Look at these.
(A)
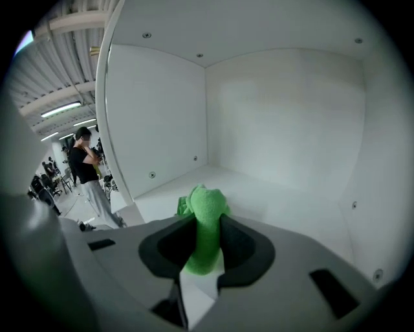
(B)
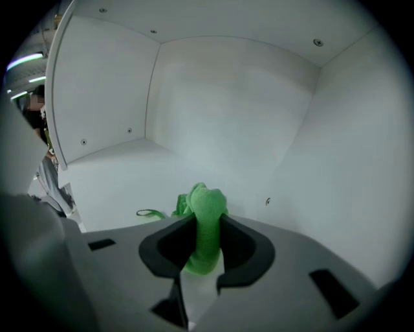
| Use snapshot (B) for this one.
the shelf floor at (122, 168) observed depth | 7in |
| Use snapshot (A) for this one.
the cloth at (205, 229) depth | 4in |
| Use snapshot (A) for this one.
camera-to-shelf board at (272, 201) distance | 7in |
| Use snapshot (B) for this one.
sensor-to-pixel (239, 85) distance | 6in |
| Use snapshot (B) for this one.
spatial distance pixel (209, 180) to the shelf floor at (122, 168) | 8in |
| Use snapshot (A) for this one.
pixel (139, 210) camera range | 6in |
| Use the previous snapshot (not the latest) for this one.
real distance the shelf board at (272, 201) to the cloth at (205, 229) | 6in |
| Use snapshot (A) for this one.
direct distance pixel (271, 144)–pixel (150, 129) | 10in |
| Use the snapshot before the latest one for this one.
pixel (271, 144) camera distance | 8in |
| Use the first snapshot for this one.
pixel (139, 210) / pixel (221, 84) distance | 14in |
